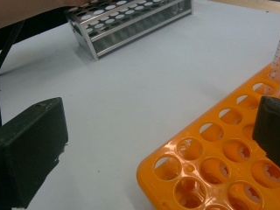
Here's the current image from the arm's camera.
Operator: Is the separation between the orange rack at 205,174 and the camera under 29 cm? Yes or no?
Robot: Yes.
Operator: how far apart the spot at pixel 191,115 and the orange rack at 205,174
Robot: About 10.3 cm.
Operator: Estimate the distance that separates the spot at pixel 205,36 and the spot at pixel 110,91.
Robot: About 20.1 cm.
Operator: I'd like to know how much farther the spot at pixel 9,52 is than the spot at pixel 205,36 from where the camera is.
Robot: About 13.1 cm.
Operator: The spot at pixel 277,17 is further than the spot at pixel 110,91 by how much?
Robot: About 4.9 cm.
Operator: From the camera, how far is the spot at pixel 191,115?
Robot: About 22.3 cm.
